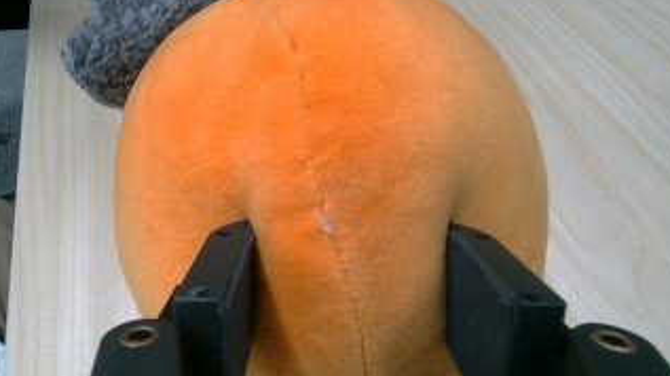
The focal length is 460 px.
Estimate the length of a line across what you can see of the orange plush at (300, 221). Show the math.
Physical size ≈ 10.0 cm
Opposite edges: (117, 221), (546, 221)
Size in pixels = 546 - 117 = 429 px
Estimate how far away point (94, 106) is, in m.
0.253
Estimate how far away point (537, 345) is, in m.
0.068
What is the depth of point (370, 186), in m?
0.086
